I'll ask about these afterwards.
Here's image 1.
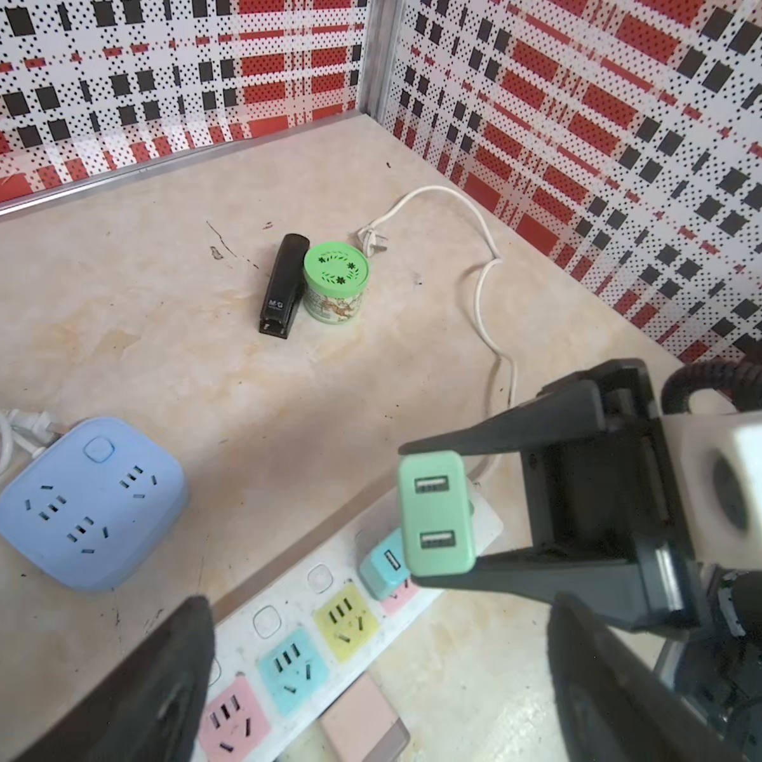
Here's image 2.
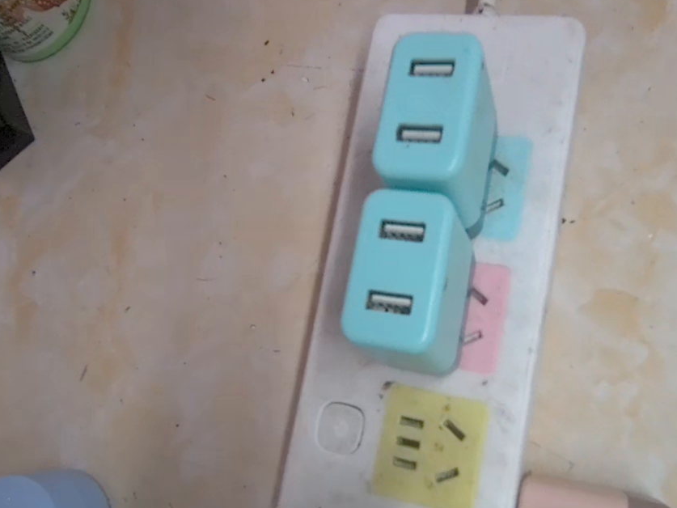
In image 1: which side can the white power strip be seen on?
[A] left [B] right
[A]
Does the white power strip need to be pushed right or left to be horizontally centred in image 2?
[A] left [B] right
[A]
